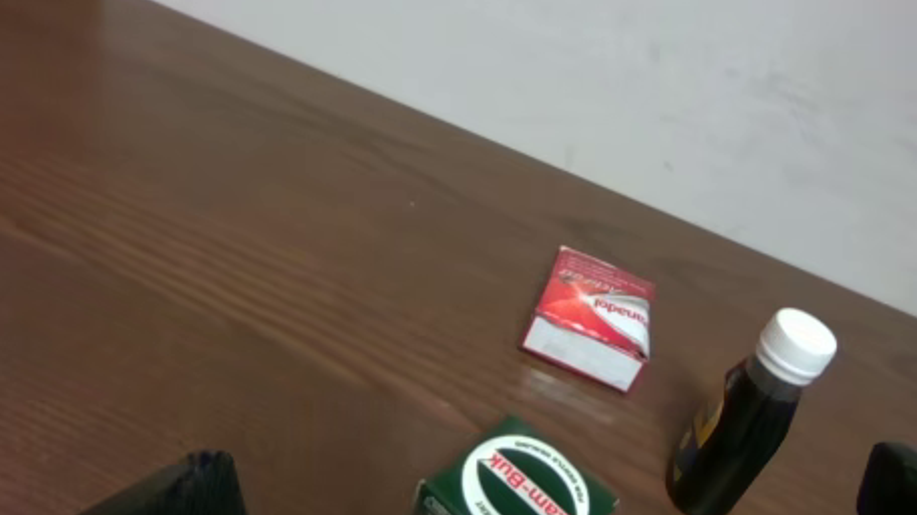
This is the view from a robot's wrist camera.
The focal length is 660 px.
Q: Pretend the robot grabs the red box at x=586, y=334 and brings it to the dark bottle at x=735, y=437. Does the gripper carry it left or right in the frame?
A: Right
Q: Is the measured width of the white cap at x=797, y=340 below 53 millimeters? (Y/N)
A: Y
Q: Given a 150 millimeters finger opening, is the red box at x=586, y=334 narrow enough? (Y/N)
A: Y
